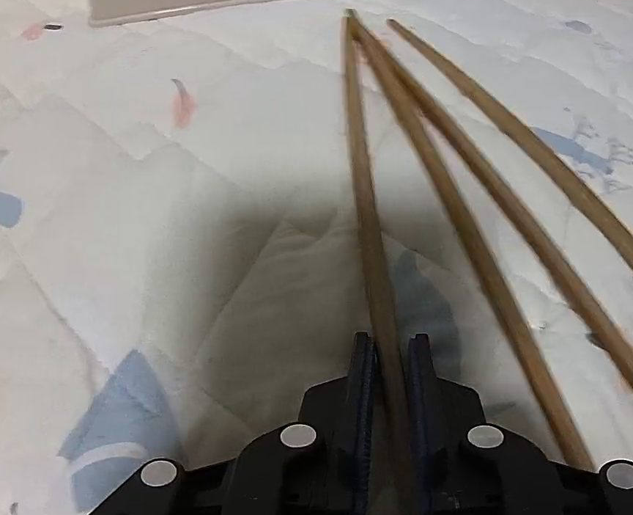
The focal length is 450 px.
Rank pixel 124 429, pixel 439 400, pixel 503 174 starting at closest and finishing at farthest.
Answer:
pixel 439 400 → pixel 124 429 → pixel 503 174

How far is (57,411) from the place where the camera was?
0.113 m

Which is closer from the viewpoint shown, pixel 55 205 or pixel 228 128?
pixel 55 205

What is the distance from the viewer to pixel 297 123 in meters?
0.174

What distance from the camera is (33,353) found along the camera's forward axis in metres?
0.121

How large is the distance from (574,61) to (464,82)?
0.298 ft

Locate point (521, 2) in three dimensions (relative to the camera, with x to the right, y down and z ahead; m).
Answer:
(0.136, -0.177, 0.252)

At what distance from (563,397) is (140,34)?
25.3cm

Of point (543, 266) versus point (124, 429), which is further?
point (543, 266)

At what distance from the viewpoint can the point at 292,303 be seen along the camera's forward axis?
13.4 centimetres

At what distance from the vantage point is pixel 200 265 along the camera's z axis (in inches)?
5.54

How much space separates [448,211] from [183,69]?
0.448 ft

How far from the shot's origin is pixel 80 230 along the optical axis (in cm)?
14.5

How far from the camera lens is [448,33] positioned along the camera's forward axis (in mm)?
217

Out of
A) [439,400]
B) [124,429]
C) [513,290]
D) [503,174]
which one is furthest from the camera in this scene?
[503,174]

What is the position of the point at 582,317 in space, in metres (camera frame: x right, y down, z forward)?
(0.087, 0.021, 0.130)

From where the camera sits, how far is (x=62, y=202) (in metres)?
0.151

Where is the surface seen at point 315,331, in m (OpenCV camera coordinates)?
(-0.001, 0.021, 0.130)

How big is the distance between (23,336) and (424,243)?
13.8cm

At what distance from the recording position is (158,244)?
144mm

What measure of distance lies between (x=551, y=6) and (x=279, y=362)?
30.1 centimetres

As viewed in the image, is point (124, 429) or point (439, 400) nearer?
point (439, 400)

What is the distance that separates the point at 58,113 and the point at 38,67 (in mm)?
51
